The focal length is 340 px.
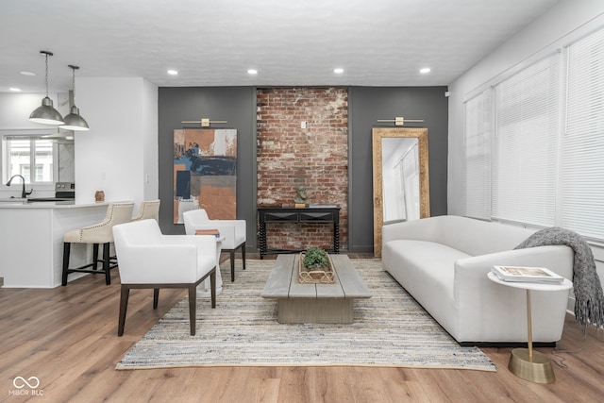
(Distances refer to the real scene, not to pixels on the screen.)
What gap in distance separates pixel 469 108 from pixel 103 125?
212 inches

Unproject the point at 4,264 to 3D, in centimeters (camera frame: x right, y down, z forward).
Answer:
(-322, 68, 369)

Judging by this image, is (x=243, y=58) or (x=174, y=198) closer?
(x=243, y=58)

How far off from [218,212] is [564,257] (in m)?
4.53

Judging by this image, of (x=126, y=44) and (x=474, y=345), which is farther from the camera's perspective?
(x=126, y=44)

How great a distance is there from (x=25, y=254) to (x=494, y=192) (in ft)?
17.8

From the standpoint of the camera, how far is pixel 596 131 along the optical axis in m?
2.68

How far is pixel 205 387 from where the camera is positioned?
1839 mm

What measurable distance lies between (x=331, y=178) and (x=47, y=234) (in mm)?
3854

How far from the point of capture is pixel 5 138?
621 cm

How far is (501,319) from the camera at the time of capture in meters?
2.24

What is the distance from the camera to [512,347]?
7.55ft

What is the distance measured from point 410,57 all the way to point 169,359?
13.8 ft

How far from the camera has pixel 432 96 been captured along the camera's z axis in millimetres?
5594

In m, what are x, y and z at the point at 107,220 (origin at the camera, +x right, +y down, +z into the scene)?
(-2.23, 0.22, 3.90)

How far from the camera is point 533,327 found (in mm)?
2234

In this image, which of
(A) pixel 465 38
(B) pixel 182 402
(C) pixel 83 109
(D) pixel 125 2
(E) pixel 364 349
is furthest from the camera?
(C) pixel 83 109

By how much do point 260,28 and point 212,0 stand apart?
0.63 meters

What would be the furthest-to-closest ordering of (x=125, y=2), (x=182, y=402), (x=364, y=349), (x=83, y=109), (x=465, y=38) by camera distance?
(x=83, y=109)
(x=465, y=38)
(x=125, y=2)
(x=364, y=349)
(x=182, y=402)

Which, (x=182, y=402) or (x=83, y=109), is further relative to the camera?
(x=83, y=109)

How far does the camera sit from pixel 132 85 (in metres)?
5.12

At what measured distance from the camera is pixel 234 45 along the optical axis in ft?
13.0

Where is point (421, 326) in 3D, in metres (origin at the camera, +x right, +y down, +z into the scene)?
(0.93, 0.97, 2.65)
